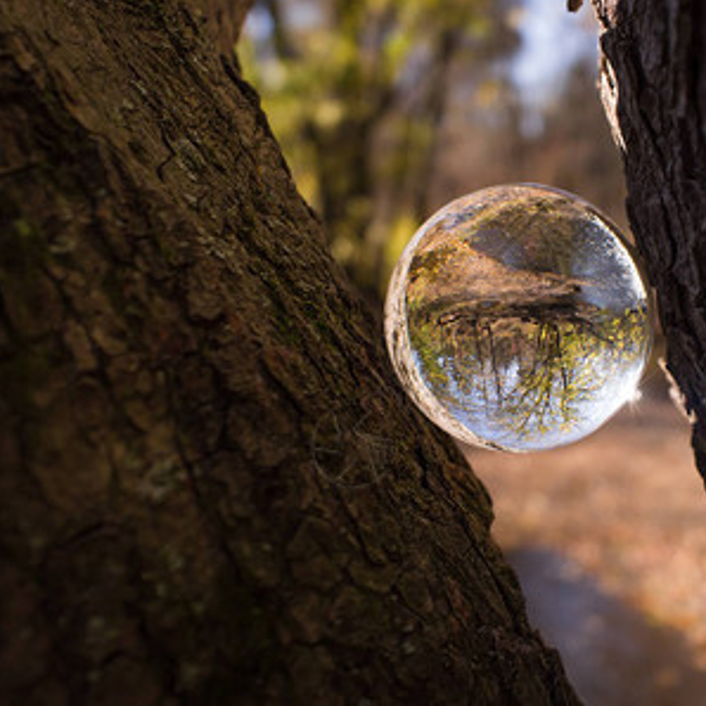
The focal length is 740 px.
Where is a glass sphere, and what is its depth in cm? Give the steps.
Location: (517, 318)
Endpoints: (460, 197), (576, 439)
Apparent size = √((576 − 460)² + (439 − 197)²) = 268 px
Physical size ≈ 8.0 cm
Distance from the camera = focal length × physical size ÷ apparent size = 740 × 8.0 ÷ 268 = 22.1 cm
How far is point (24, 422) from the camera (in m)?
0.15
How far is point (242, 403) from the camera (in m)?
0.18
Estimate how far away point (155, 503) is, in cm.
16.1
